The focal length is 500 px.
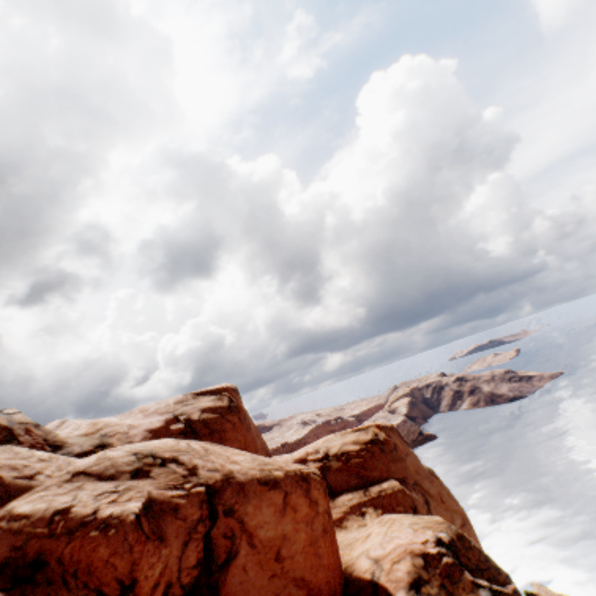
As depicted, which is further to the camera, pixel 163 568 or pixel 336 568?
pixel 336 568

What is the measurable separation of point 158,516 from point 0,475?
25.1 ft

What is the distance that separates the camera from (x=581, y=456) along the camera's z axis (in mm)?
76989

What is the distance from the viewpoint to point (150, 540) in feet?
68.7

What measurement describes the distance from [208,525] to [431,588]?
12120 millimetres

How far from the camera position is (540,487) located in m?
70.3

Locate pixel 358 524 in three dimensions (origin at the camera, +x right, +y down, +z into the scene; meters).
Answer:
(4.88, 18.74, 39.74)

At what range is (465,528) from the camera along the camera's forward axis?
4821cm

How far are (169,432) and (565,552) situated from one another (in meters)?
45.0

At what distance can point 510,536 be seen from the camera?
58880 millimetres

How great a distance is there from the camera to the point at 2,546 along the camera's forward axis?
19.5 m

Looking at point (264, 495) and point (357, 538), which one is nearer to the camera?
point (264, 495)

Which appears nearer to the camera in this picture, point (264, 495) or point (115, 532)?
point (115, 532)

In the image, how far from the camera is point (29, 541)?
1978 centimetres

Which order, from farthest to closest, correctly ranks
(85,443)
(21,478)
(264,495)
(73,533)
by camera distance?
(85,443), (264,495), (21,478), (73,533)

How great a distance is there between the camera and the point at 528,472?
77.8m

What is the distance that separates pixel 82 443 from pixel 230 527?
10536 mm

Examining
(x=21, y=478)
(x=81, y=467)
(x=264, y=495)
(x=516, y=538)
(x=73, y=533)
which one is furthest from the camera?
(x=516, y=538)

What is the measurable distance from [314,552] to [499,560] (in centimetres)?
3834

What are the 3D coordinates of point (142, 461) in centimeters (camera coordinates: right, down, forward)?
(-806, 867, 2538)

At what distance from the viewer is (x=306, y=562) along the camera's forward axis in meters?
25.9

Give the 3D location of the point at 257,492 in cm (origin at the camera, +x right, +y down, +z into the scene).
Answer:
(-219, 1069, 2629)

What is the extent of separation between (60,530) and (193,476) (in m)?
6.76
